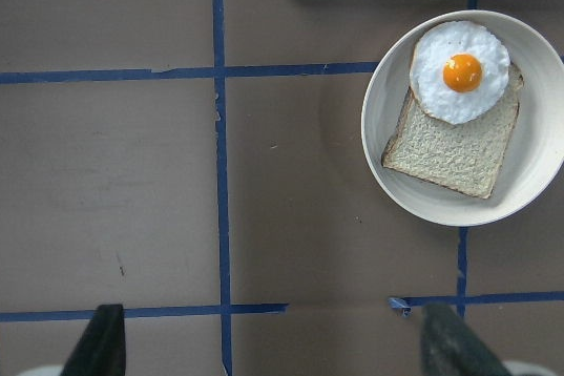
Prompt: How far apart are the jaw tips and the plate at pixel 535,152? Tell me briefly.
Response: From the end effector fingertips to the plate at pixel 535,152 it is 42.0 centimetres.

